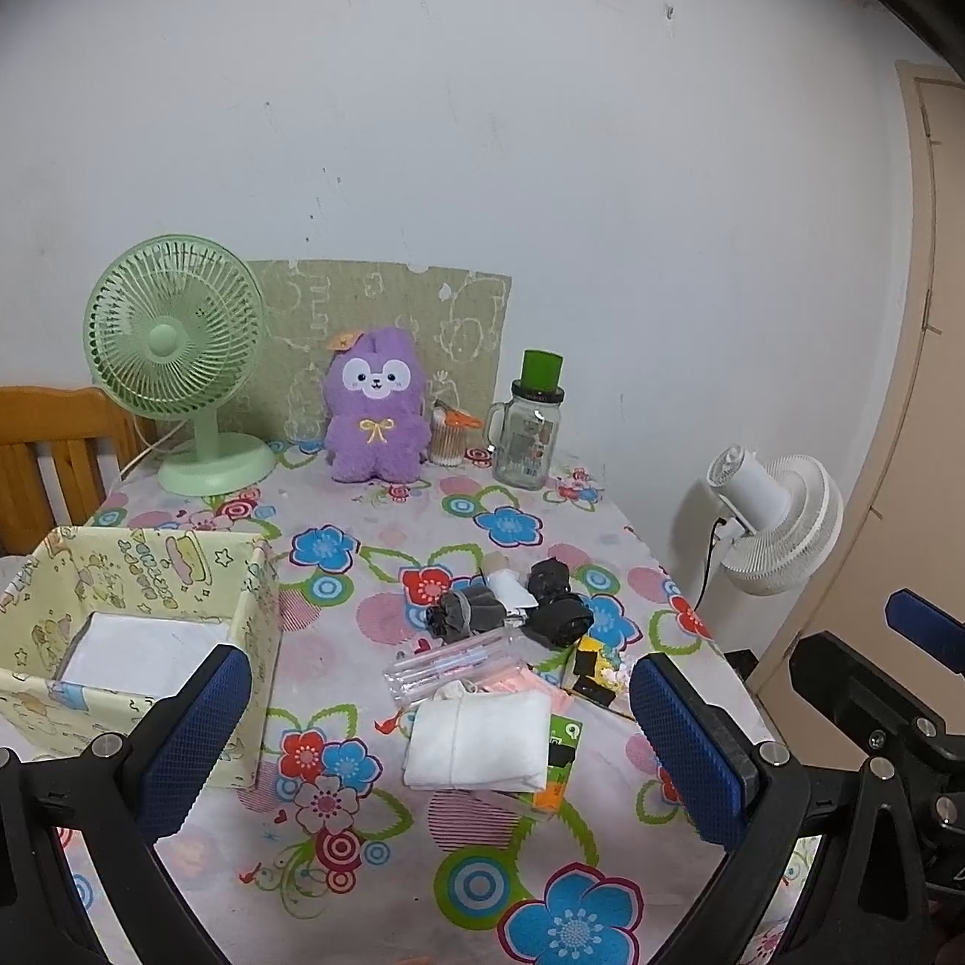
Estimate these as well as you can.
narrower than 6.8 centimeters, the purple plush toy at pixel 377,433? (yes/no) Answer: No
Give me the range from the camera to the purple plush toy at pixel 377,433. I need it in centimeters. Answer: 57.0 centimeters.
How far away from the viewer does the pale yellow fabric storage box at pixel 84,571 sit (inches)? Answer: Its depth is about 11.5 inches.
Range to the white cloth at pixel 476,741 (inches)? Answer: Its depth is about 9.8 inches.
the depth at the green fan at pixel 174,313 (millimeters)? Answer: The depth is 371 millimeters.
